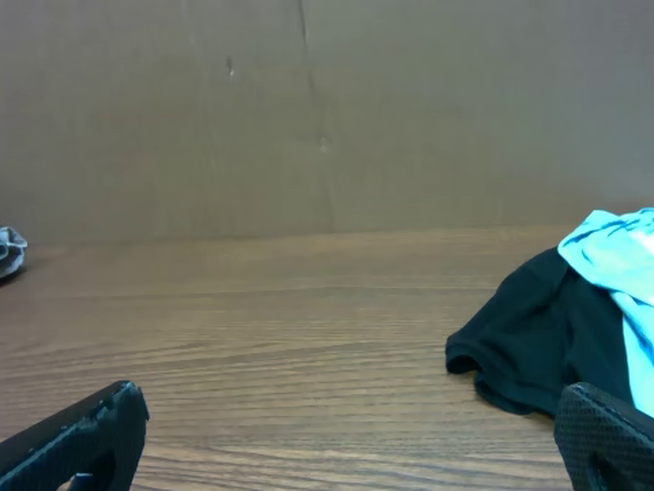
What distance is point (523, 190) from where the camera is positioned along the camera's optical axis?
57.5 cm

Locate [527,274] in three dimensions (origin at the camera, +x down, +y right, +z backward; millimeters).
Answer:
(30, 207, -443)

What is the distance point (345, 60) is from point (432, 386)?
0.391 m

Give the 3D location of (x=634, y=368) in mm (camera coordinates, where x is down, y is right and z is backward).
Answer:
(90, 224, -309)

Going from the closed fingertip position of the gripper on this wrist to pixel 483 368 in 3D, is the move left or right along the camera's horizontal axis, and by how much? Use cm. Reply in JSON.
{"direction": "right", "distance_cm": 11.6}

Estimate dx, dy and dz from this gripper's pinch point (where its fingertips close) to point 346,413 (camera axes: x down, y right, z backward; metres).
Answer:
(0.094, 0.011, -0.242)

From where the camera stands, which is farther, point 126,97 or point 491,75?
point 126,97

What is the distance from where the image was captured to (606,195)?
560mm

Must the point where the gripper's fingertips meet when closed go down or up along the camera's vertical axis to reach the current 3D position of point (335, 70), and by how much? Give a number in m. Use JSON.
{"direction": "up", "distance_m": 0.250}

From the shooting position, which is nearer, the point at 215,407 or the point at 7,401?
the point at 215,407

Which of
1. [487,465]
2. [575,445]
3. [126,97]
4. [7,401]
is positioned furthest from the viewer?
[126,97]

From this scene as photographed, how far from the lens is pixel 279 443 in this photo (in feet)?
1.049

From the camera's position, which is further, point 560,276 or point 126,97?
point 126,97

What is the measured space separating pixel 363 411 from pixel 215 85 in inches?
17.41

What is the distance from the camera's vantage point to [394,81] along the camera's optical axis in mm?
539

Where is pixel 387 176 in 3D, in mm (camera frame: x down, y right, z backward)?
(-93, 83, -597)

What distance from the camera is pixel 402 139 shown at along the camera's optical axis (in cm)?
57.1

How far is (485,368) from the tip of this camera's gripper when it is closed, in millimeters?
274

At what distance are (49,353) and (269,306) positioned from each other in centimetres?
22.5

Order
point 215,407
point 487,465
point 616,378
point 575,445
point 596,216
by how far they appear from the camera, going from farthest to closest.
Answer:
point 596,216, point 215,407, point 616,378, point 487,465, point 575,445

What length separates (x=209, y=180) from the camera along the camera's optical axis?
0.642 m

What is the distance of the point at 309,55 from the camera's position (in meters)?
0.539

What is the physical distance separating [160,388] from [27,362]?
0.165 metres

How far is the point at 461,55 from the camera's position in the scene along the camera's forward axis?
513 millimetres

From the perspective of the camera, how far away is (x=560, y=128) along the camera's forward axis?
1.749ft

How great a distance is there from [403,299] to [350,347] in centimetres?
9.2

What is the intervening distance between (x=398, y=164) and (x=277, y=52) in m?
0.207
